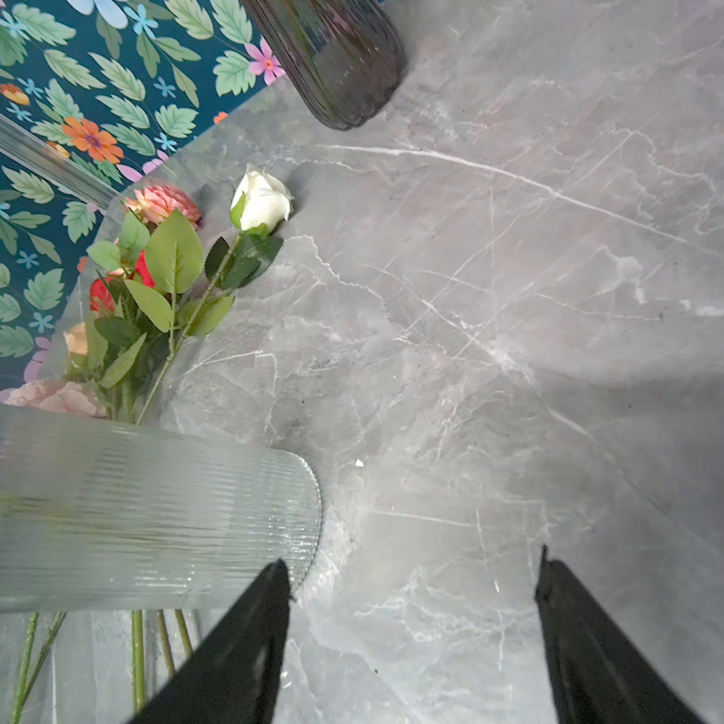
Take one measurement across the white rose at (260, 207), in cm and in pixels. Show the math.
Physical span ≈ 4.6 cm
Opposite edges: (253, 227), (272, 177)
Span in pixels = √((272 − 253)² + (227 − 177)²) = 53 px
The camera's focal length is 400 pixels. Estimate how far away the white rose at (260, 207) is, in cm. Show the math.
Distance = focal length × physical span ÷ span in pixels = 400 × 4.6 ÷ 53 = 34.7 cm
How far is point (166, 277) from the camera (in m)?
0.363
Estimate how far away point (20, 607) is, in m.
0.149
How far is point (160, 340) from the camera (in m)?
0.398
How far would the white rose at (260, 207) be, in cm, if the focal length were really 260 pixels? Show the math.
Distance = focal length × physical span ÷ span in pixels = 260 × 4.6 ÷ 53 = 22.6 cm
